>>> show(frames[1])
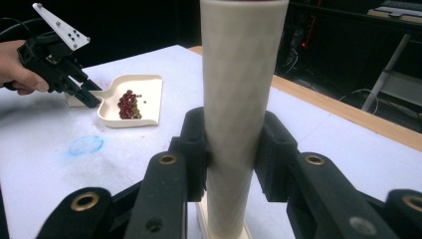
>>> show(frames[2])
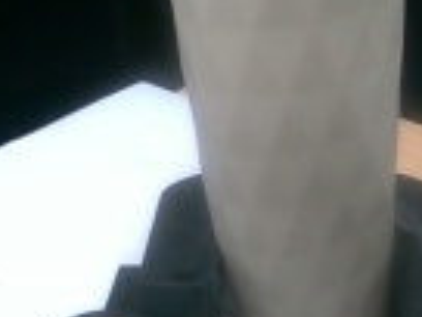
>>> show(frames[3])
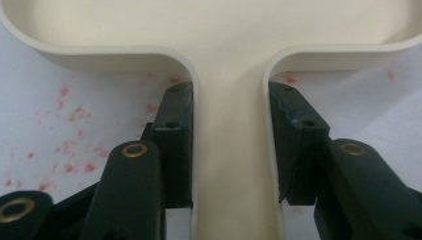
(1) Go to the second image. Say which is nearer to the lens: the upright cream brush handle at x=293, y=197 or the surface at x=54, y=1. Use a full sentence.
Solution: When the upright cream brush handle at x=293, y=197 and the surface at x=54, y=1 are compared by distance to the camera, the closer is the upright cream brush handle at x=293, y=197.
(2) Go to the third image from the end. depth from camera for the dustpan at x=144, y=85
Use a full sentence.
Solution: Looking through the camera, the dustpan at x=144, y=85 is about 49.5 centimeters away.
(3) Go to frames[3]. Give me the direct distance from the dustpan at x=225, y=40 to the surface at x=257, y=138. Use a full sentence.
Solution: distance from the dustpan at x=225, y=40 to the surface at x=257, y=138 is roughly 4.0 centimeters
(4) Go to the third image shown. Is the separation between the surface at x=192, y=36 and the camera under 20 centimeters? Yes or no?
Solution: Yes
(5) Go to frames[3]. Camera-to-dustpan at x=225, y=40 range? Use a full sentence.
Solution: The dustpan at x=225, y=40 has a depth from the camera of 11.0 centimeters.
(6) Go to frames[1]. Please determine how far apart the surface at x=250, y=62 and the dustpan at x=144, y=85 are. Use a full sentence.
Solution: The direct distance between the surface at x=250, y=62 and the dustpan at x=144, y=85 works out to 46.3 centimeters.
